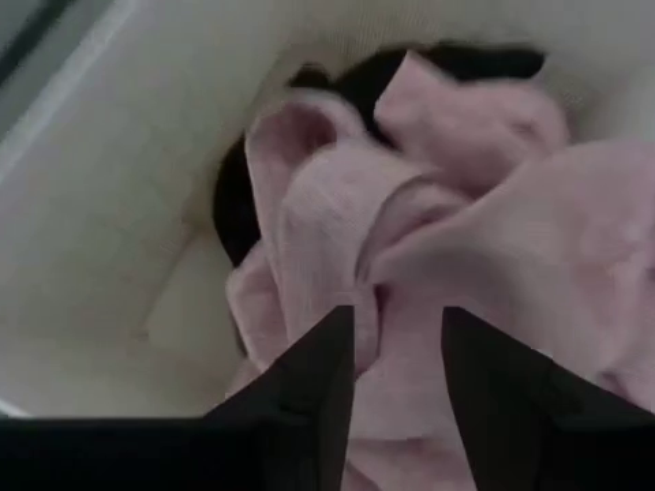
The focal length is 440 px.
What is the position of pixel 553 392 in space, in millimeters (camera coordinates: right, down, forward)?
(33, 21, 62)

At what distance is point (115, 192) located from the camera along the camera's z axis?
280 millimetres

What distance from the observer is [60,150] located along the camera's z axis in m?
0.235

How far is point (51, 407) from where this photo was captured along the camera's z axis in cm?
21.5

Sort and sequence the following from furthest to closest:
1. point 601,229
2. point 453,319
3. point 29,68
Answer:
1. point 29,68
2. point 601,229
3. point 453,319

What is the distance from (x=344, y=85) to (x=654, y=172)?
7.61 inches

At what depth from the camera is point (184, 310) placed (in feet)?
1.293

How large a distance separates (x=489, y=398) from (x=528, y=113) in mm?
195

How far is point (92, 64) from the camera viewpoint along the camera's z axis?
0.228m

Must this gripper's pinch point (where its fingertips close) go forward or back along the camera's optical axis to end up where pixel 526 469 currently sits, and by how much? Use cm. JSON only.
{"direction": "back", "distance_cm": 4.6}

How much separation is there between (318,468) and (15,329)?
0.252 meters

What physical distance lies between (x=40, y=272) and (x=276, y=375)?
238 millimetres

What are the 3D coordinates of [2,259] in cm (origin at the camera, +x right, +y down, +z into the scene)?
(-16.3, 0.7, 23.2)

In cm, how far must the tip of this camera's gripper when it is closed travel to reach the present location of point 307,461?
5.8

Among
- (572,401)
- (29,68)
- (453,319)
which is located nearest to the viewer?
(572,401)

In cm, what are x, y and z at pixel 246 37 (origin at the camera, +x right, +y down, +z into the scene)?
(-5.7, -14.8, 31.9)

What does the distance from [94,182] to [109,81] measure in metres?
0.058

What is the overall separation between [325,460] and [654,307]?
0.560ft

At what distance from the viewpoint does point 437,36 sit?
32.5cm

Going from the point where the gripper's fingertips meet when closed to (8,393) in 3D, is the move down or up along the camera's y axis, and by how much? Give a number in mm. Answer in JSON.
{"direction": "down", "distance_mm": 47}

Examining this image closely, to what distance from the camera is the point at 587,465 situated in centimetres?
4.8

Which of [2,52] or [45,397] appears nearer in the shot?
[45,397]

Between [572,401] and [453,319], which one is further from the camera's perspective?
[453,319]

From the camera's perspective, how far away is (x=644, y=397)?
0.163 metres

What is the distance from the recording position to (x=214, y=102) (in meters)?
0.324

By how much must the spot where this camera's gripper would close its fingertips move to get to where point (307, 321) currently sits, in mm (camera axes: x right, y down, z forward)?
(-25, 9, 64)

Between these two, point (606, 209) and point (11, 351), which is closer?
point (606, 209)
